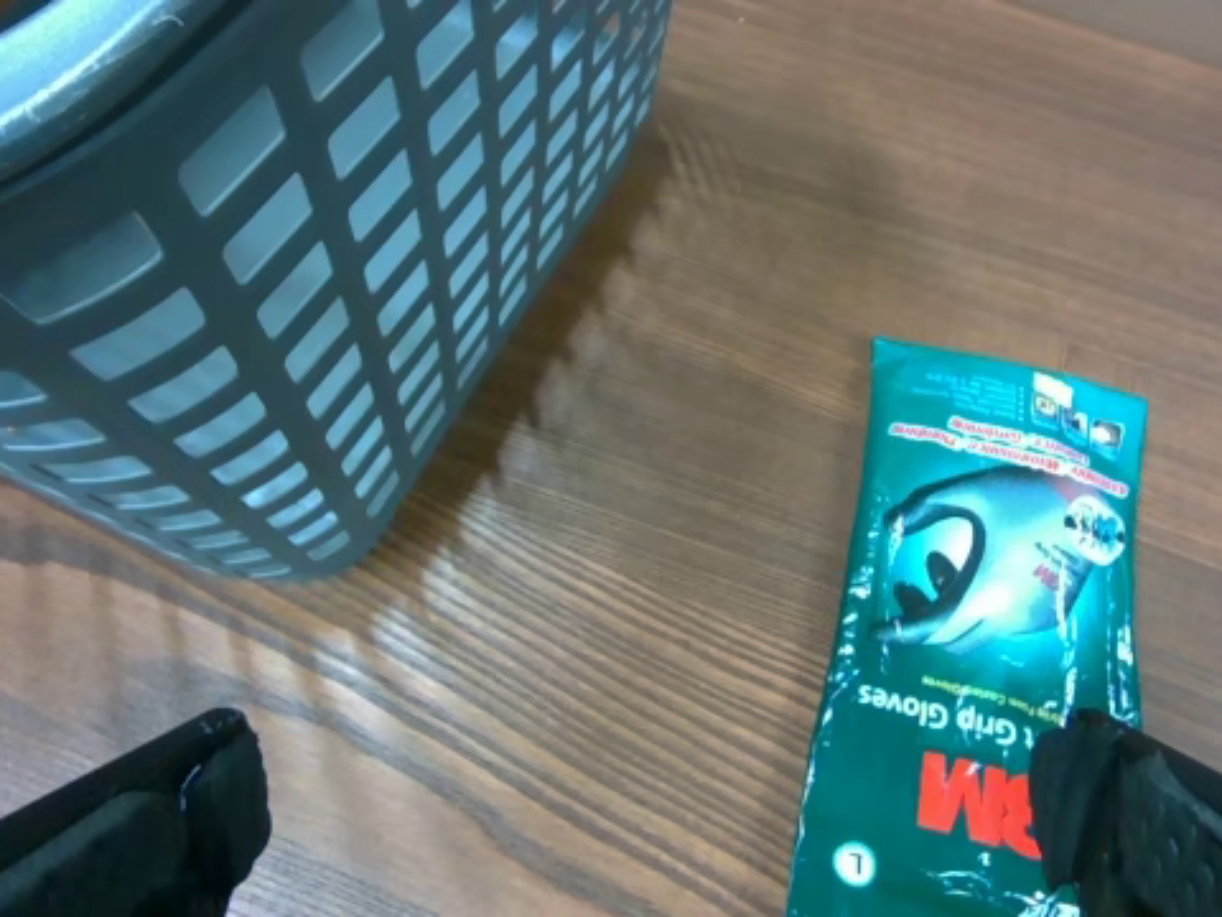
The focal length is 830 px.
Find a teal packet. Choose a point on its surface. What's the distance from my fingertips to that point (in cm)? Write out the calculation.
Where the fingertips would meet: pixel (652, 752), depth ≈ 9.5 cm
Teal packet: pixel (983, 635), depth ≈ 35.5 cm
Ahead = object depth - fingertip depth = 35.5 - 9.5 = 26.0 cm
Right of the fingertips ≈ 14.0 cm
Down from the fingertips ≈ 4.2 cm
Total distance = √(ahead² + right² + down²) = √(26.0² + 14.0² + 4.2²) = 29.8 cm
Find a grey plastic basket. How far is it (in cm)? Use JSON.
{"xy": [187, 319], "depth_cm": 17.1}
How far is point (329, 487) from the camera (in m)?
0.277
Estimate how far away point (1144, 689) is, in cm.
36.5
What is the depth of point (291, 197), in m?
0.182
